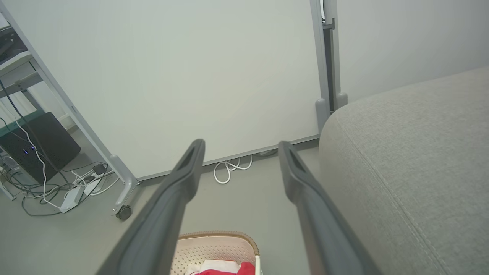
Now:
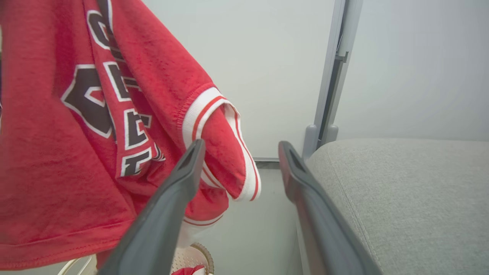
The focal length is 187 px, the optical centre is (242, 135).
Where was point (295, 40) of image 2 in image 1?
[280, 23]
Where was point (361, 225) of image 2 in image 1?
[378, 174]
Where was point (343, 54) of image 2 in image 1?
[330, 21]
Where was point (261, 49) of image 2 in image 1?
[249, 42]
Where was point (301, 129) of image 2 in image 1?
[310, 106]
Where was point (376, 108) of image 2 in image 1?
[380, 64]
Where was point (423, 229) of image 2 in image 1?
[437, 162]
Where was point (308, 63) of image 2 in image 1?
[298, 42]
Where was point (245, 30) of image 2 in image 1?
[230, 29]
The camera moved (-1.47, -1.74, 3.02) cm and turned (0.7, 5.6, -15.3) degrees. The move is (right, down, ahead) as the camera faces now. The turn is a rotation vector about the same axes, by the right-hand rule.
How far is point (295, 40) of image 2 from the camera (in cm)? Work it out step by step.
Match in image 1: (280, 23)
Lens distortion: small
Without the rotation = (280, 23) rotated by (-0.7, -5.6, 15.3) degrees = (288, 40)
Parallax in x = 288 − 295 = -7 px, too small to triangulate
Estimated depth ≈ 57.9 cm
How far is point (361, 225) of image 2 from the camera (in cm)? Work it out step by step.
Match in image 1: (378, 174)
Lens distortion: small
Without the rotation = (378, 174) rotated by (-0.7, -5.6, 15.3) degrees = (338, 204)
Parallax in x = 338 − 361 = -23 px
Pixels from centre = 338 − 242 = 96 px
Depth = (focal length × move right − pixels from centre × move ahead) ÷ parallax = (187 × (-1.47) − 96 × 3.02) ÷ (-23) = (-274.89 − 289.92) ÷ (-23) = -564.81 ÷ (-23) = 24.6 cm
